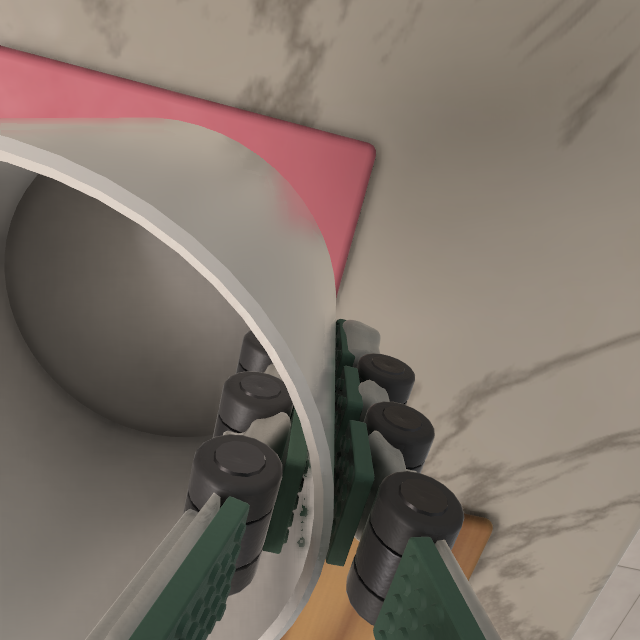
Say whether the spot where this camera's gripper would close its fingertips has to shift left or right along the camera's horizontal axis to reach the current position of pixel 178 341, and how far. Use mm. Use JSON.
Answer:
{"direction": "left", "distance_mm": 45}

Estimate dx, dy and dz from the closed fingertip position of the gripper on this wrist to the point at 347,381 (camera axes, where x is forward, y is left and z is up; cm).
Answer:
(-2.3, -0.6, 0.1)

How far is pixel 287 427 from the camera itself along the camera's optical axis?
0.344 feet

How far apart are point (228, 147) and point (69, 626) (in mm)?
117

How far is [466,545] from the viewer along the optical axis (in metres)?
0.370

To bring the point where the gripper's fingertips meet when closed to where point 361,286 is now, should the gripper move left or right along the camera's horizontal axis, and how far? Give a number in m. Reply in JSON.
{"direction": "right", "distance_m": 0.024}

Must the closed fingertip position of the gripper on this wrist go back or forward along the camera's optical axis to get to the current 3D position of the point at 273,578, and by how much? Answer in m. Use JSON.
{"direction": "back", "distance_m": 0.044}

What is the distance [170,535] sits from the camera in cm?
8.1

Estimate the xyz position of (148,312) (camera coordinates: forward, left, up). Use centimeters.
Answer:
(17.0, 5.4, 0.2)

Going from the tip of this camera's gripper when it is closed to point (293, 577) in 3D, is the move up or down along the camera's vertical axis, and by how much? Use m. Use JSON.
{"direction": "down", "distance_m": 0.029}

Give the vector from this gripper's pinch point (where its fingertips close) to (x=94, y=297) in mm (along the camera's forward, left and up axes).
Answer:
(21, 70, 22)

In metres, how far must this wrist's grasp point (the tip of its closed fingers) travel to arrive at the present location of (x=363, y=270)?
0.167

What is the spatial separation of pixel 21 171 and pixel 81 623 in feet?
0.370

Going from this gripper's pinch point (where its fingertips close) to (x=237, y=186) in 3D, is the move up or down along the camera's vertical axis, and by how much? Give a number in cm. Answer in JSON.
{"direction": "up", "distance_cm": 4.1}

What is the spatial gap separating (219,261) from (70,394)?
13.7 cm

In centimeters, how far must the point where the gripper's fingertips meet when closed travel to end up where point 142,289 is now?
6.3

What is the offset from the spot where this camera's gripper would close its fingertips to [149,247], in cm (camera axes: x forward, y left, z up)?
(1.4, 5.1, 3.7)

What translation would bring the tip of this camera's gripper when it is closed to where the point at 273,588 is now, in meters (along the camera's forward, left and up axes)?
(-0.047, 0.009, -0.035)

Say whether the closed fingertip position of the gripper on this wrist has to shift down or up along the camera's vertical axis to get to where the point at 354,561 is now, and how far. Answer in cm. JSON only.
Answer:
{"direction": "down", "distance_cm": 2.8}

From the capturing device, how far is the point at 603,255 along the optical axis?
30.4 cm
